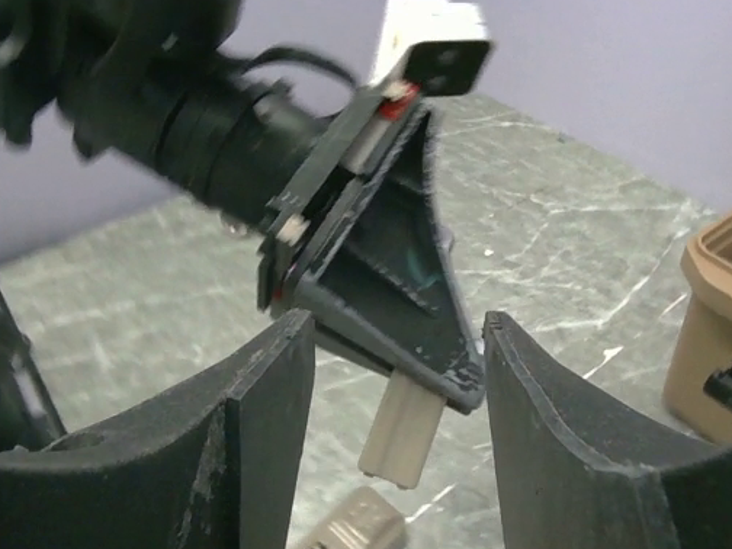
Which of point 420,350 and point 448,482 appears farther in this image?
point 448,482

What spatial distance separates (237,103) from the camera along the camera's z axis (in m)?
0.247

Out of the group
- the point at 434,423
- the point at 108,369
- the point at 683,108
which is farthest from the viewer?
the point at 683,108

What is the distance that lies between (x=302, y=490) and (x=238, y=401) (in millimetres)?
432

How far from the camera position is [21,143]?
0.262 m

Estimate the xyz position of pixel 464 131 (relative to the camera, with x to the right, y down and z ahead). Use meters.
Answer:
(0.142, -0.206, 0.893)

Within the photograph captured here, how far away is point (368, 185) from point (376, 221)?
18 millimetres

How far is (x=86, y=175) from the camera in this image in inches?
30.11

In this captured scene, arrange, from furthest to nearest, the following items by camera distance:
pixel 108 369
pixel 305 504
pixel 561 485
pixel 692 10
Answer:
1. pixel 692 10
2. pixel 108 369
3. pixel 305 504
4. pixel 561 485

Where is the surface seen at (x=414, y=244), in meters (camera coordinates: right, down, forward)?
(0.020, -0.012, 0.252)

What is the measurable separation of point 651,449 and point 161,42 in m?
0.219

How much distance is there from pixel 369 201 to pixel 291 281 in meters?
0.043

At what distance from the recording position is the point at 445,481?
49.4cm

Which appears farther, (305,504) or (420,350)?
(305,504)

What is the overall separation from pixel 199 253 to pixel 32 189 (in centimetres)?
20.6

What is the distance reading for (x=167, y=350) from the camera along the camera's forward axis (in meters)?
0.612

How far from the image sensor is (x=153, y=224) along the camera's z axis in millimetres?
765

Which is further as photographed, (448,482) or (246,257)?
(246,257)

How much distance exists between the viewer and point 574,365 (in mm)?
568

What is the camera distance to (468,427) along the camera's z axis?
1.733 ft

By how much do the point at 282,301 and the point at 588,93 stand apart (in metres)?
0.713

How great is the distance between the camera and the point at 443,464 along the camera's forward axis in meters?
0.504

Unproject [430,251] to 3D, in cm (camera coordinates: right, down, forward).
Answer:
(2.6, -0.9, 25.1)
